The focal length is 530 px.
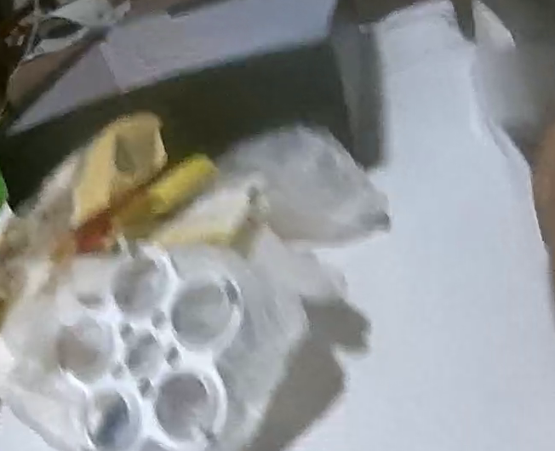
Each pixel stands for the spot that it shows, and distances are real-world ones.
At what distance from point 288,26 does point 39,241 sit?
39.6cm

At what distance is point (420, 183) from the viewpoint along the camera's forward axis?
1.212 ft

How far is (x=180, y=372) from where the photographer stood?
23.3 centimetres

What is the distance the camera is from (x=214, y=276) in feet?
0.815

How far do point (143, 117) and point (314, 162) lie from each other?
0.389 ft

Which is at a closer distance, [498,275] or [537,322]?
[537,322]

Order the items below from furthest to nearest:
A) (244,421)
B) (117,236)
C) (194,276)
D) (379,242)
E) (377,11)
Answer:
(377,11) → (379,242) → (117,236) → (194,276) → (244,421)

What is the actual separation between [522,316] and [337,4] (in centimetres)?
29.8

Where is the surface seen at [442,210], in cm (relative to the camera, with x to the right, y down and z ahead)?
(10.8, -1.2, 33.9)

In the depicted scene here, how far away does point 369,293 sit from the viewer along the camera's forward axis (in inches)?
11.81

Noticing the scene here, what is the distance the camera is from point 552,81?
34.0cm

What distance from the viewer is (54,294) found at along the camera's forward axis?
0.298m

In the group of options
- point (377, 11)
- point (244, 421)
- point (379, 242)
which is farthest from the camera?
point (377, 11)

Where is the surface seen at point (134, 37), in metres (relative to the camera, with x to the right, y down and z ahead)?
(-0.183, -0.245, 0.624)

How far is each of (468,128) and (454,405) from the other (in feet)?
0.855

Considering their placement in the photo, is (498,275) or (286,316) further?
(498,275)

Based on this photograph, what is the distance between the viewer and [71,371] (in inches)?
10.28

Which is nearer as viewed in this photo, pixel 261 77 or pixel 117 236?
pixel 117 236

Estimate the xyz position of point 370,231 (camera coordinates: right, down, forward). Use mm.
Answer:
(61, 3, 343)

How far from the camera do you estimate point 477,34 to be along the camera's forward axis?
0.422m

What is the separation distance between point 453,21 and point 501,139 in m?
0.242

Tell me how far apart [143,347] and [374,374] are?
11.7 centimetres

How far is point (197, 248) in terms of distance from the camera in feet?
0.846
